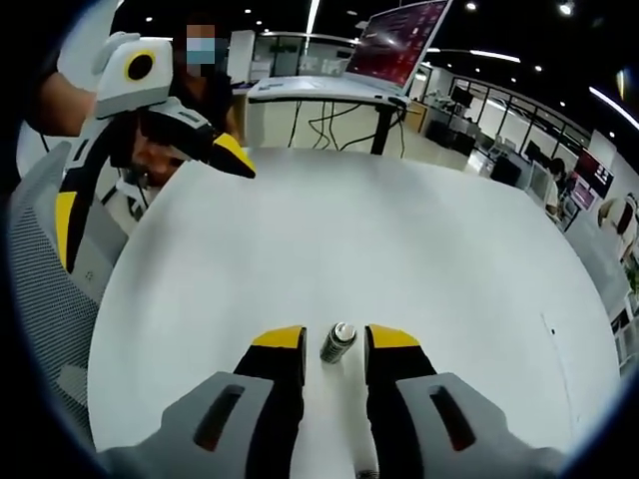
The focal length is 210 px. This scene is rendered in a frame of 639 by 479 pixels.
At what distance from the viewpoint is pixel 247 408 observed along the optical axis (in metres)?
0.045

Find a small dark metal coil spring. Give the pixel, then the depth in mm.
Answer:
(337, 342), 113 mm

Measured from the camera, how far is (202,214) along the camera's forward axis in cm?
23.8

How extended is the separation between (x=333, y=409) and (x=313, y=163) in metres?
0.379

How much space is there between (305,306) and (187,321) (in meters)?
0.106

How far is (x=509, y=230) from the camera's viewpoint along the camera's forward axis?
1.139 ft

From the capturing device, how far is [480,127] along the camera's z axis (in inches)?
162.51

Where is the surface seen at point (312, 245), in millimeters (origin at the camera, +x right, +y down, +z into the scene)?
(-18, 10, 228)

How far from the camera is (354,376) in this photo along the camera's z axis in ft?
0.441

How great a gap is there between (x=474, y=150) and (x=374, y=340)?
19.718 ft

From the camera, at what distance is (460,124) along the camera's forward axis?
12.405 feet

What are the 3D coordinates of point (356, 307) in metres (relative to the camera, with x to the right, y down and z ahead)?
(0.025, 0.064, 0.181)

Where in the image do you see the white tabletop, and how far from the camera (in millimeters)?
[399,239], 258 millimeters

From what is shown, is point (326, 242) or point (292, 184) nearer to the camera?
point (326, 242)

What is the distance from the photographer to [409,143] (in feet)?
11.735

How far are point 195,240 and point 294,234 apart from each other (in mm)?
116

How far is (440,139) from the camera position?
399.7 cm

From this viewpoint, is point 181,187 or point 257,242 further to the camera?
point 181,187

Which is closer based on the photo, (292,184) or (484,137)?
(292,184)
